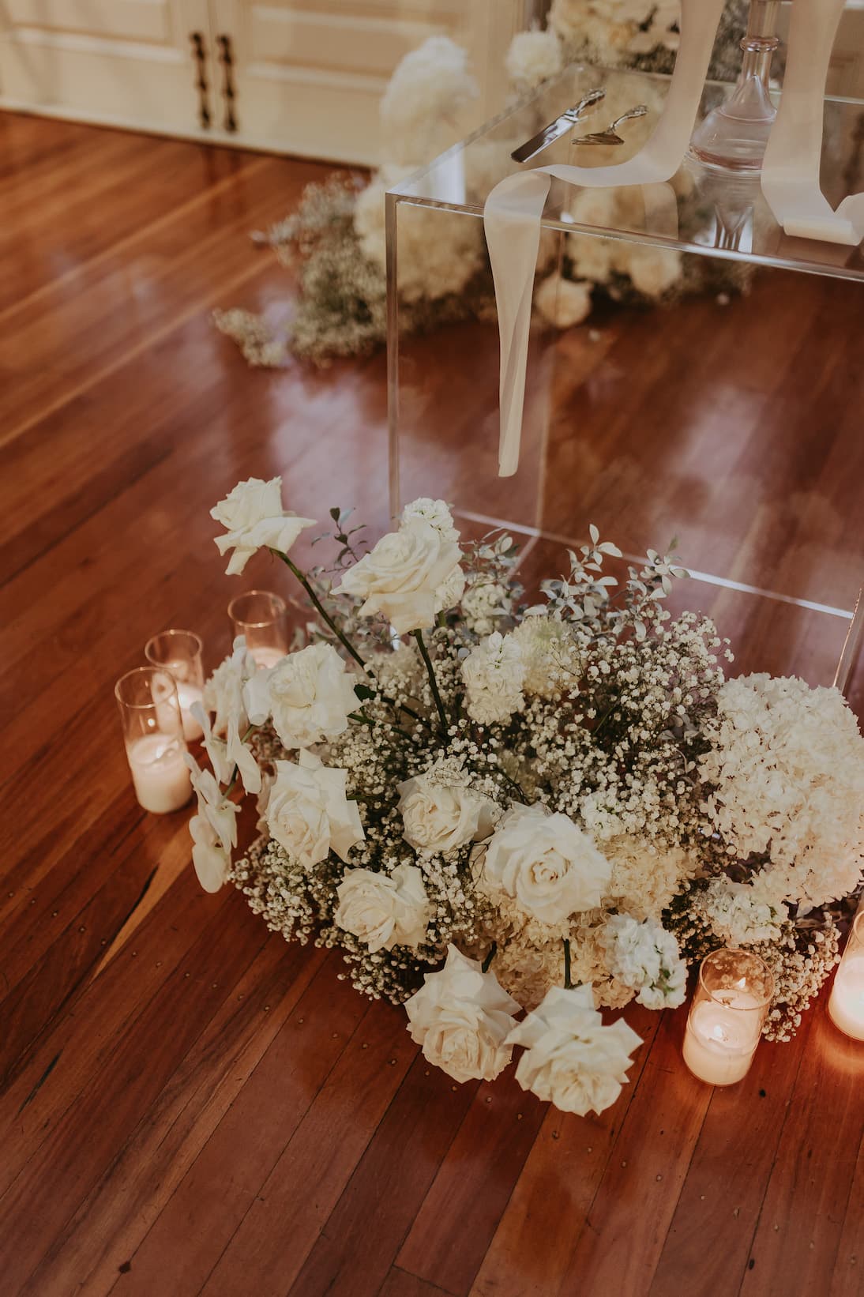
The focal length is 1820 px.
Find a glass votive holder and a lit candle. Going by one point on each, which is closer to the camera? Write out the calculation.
Glass votive holder: pixel (153, 738), depth: about 158.6 cm
Lit candle: pixel (726, 1016), depth: about 137.6 cm
Depths: 137.6 < 158.6
Closer: lit candle
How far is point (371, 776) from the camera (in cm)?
142.1
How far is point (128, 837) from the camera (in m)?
1.594
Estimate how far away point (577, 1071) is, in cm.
122.5
